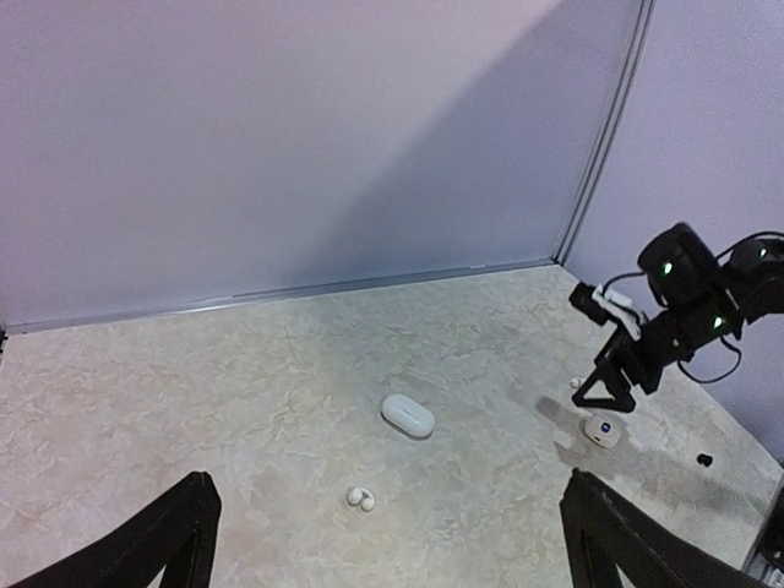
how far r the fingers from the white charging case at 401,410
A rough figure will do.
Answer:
39 centimetres
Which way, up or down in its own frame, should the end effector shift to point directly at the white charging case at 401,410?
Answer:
down
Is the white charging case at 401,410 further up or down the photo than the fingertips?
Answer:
up
